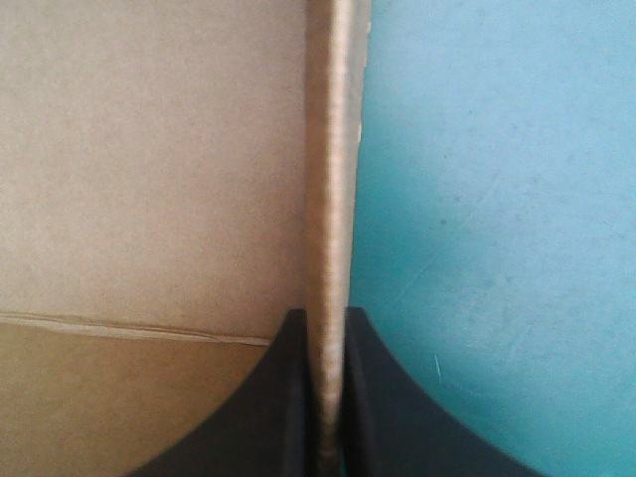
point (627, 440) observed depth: 18 cm
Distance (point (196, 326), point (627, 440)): 17 cm
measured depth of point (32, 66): 18 cm
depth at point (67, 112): 18 cm
